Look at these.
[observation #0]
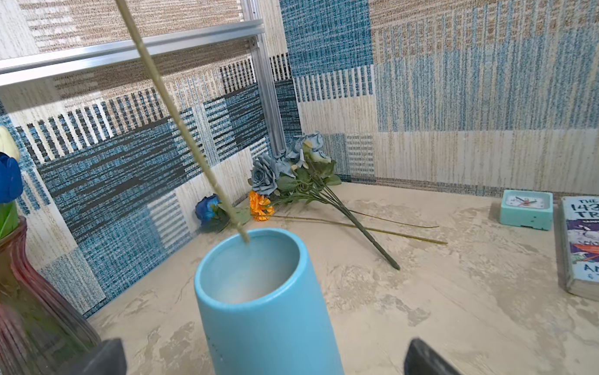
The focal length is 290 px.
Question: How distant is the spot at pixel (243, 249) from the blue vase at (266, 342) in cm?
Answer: 6.8cm

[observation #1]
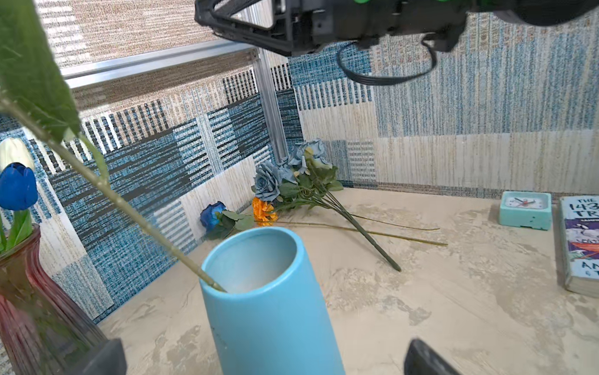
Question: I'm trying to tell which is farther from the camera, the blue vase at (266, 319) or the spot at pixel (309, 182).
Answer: The spot at pixel (309, 182)

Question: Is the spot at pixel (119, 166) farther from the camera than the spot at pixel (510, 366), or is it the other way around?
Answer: The spot at pixel (119, 166)

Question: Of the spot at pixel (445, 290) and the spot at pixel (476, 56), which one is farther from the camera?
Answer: The spot at pixel (476, 56)

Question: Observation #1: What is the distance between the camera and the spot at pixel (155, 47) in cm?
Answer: 57.2cm

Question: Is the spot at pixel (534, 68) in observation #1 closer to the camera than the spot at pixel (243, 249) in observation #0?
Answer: Nope

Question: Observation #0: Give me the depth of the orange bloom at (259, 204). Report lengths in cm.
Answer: 64.1cm

